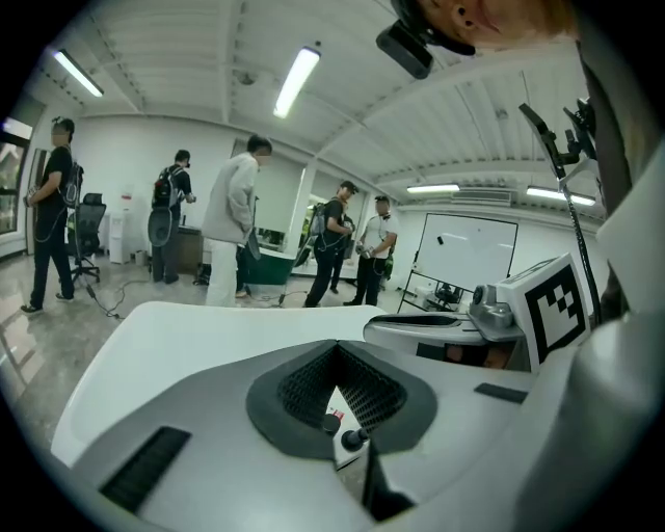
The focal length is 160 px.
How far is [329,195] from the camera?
3.639m

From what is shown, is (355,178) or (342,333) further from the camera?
(355,178)

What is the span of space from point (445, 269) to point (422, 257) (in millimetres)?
375

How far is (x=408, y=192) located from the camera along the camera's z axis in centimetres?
398.8

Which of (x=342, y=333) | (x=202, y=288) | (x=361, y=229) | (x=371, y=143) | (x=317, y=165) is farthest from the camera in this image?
(x=361, y=229)

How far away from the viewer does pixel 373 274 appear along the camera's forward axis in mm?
2199

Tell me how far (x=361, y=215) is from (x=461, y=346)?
439.1 cm

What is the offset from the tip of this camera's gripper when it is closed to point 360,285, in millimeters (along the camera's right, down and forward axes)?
(385, 280, 2317)

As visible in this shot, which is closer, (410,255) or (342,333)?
(342,333)

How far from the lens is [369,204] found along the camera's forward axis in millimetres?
4155

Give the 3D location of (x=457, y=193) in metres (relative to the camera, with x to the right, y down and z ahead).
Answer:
(2.742, -1.573, 2.817)

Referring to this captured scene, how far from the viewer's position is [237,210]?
0.913 meters

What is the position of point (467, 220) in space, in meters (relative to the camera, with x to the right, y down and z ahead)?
(1.678, -0.550, 1.616)

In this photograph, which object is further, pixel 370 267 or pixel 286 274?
pixel 286 274

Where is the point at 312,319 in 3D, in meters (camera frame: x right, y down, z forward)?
(-0.125, 0.306, 0.830)

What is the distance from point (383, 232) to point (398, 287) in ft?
10.552

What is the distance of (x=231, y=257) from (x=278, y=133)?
9.179ft

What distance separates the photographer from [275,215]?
3.198m

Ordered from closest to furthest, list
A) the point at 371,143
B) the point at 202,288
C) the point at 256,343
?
the point at 256,343 → the point at 202,288 → the point at 371,143

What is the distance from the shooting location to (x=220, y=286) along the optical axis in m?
1.033

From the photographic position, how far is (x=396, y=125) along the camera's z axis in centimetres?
178.9

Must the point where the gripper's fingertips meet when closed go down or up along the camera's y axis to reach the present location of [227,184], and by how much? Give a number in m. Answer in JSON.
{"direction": "up", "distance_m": 0.596}

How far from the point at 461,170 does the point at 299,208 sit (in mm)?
3269

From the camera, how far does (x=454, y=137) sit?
5.178 ft

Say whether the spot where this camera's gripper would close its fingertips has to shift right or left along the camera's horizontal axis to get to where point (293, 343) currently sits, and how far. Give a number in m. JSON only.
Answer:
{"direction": "left", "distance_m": 0.184}

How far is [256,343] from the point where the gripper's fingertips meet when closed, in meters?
0.601

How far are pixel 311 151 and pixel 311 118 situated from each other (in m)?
0.811
